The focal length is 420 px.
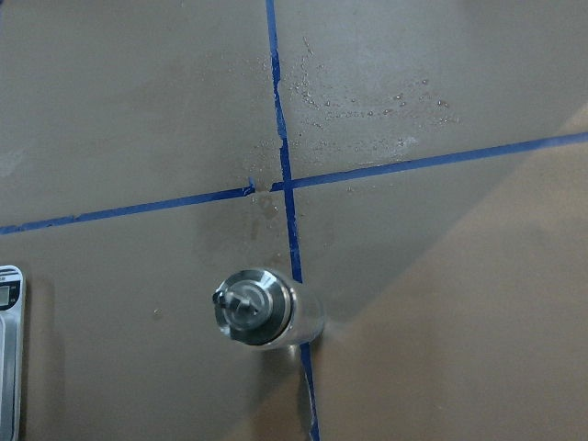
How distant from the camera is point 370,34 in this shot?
19.73 inches

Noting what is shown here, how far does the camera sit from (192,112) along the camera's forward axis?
518 millimetres

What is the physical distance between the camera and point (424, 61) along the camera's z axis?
1.583 ft

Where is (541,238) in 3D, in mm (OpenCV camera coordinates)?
(244, 19, 420)

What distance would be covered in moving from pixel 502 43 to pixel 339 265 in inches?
12.09

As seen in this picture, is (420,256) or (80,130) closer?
(420,256)

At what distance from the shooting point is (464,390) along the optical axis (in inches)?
15.80

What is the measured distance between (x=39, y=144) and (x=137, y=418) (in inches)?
14.14

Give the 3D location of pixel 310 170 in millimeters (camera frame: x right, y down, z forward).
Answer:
(18, -55, 476)

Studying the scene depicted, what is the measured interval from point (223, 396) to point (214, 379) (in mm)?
19

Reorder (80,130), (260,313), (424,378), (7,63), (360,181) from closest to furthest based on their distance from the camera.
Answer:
(260,313)
(424,378)
(360,181)
(80,130)
(7,63)

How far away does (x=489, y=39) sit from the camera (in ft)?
1.559

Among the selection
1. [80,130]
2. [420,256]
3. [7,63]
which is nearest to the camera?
[420,256]

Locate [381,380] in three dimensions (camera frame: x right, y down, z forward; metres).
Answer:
(0.085, 0.158, 0.415)

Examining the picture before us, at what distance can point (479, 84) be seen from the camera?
0.466 metres

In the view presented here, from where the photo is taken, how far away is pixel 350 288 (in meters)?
0.440

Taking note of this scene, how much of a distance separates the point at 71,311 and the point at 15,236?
0.416 ft

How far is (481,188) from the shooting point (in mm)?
440

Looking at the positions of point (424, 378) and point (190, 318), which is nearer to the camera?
point (424, 378)

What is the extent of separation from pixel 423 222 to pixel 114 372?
1.206 feet

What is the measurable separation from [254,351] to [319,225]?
0.148 meters

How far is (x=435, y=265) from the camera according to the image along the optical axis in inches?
16.97

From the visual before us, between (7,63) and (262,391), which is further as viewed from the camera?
(7,63)
